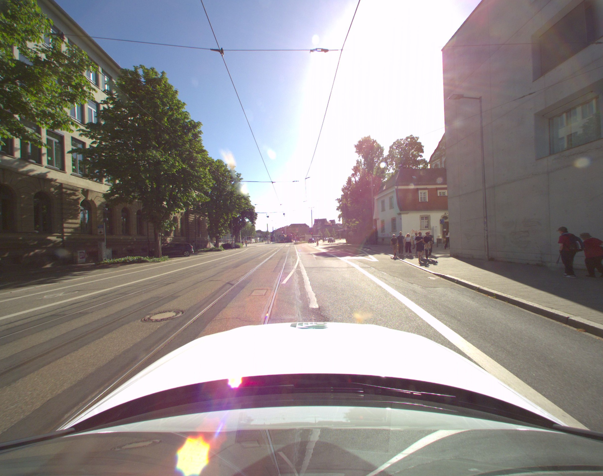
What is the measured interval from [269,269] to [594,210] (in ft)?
40.8

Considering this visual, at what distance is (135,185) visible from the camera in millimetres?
16605

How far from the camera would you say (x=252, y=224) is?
48978mm

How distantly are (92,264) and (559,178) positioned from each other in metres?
28.7

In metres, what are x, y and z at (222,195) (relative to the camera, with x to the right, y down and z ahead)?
(-11.88, -5.77, 32.25)

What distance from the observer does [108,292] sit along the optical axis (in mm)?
7352

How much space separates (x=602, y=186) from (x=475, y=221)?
17.7 feet

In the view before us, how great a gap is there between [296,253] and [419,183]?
1990 cm

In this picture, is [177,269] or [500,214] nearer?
[500,214]

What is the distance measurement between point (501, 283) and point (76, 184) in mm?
27947

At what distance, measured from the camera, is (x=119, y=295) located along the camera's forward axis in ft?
22.5

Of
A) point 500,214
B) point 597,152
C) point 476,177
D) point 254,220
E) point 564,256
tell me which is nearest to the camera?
point 564,256

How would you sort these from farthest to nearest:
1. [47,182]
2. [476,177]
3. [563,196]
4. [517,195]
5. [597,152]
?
[47,182] → [476,177] → [517,195] → [563,196] → [597,152]

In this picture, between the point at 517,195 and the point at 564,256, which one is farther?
the point at 517,195

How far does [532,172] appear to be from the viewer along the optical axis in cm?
966

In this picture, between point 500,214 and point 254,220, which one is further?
point 254,220

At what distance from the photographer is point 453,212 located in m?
14.5

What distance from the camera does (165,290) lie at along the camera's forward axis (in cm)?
721

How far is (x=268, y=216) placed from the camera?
1615 inches

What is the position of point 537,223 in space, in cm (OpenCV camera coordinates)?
(978, -54, 954)

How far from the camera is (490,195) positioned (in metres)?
11.8

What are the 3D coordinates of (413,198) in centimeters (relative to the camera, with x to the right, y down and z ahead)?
(1419, -502, 2979)

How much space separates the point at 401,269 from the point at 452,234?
6453 mm
